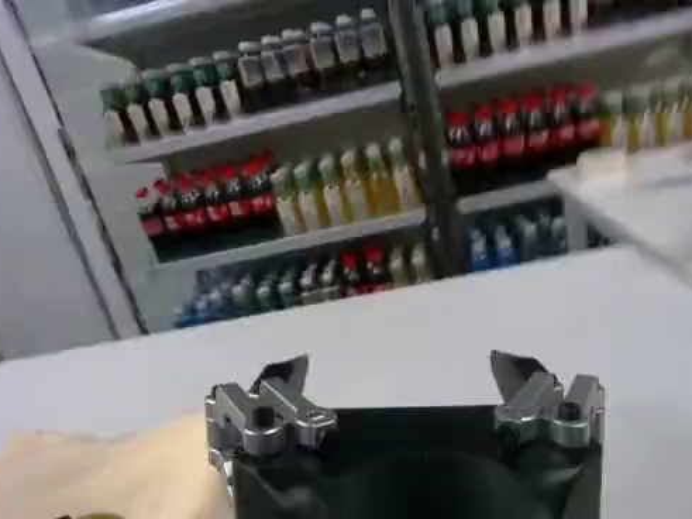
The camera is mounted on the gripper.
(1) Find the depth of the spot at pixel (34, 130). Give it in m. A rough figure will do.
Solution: It's roughly 2.09 m from the lens.
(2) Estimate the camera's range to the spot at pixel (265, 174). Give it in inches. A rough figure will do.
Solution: The depth is 57 in.
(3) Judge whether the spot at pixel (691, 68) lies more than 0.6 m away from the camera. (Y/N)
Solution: Y
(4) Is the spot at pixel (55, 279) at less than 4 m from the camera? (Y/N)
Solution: Y
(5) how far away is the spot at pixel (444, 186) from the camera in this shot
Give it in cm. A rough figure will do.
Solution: That's 125 cm.
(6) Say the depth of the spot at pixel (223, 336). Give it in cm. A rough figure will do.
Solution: Its depth is about 65 cm.
